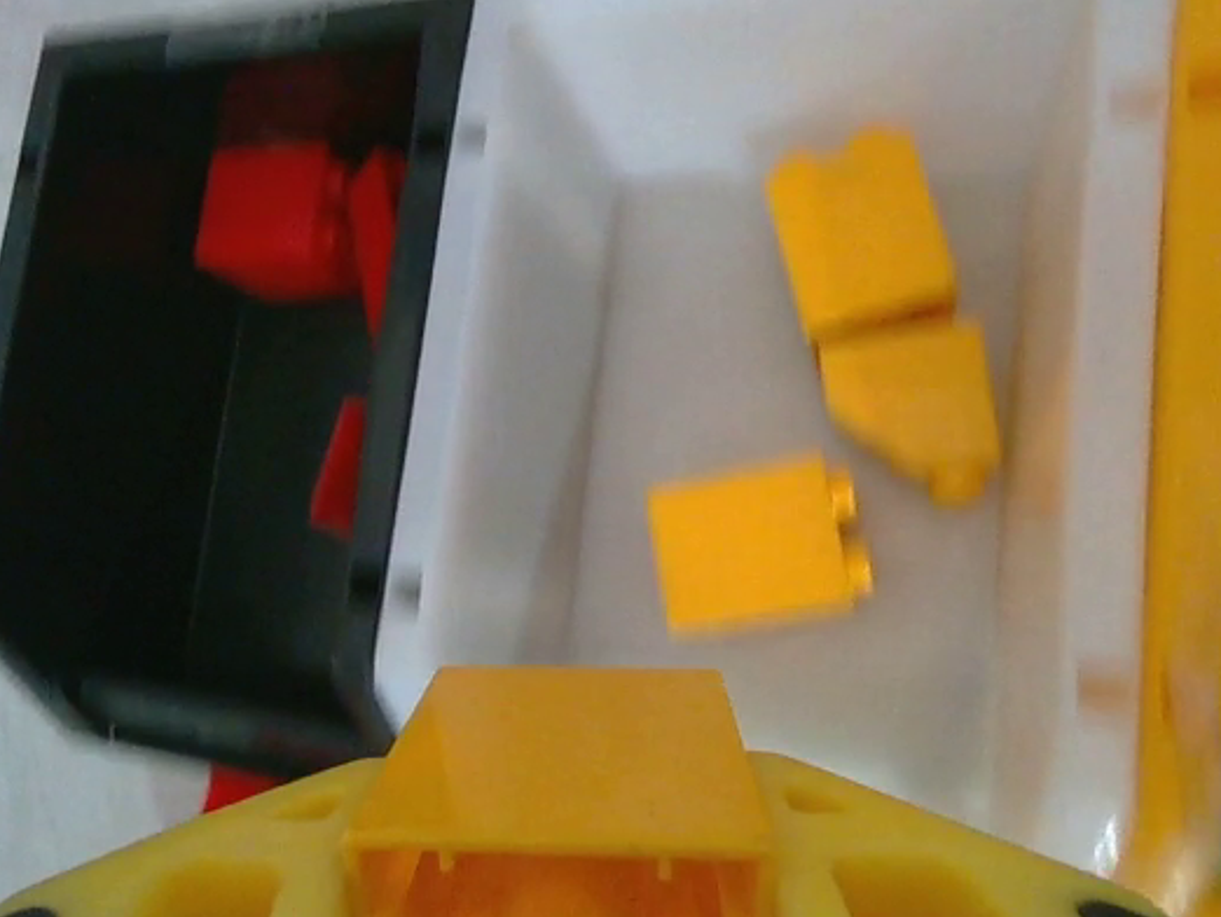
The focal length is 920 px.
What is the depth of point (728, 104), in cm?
19.9
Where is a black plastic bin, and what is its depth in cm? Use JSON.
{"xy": [136, 553], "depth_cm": 25.8}
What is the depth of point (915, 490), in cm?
21.2
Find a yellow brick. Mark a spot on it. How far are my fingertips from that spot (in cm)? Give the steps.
Where the fingertips would meet: pixel (558, 808), depth ~ 9.3 cm
Yellow brick: pixel (859, 225), depth ~ 19.3 cm
Forward = object depth - fingertip depth = 19.3 - 9.3 = 10.0 cm
Right of the fingertips ~ 6.5 cm
Down from the fingertips ~ -8.5 cm
Straight-line distance = sqrt(forward**2 + right**2 + down**2) = sqrt(10.0**2 + 6.5**2 + (-8.5)**2) = 14.6 cm
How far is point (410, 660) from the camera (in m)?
0.17
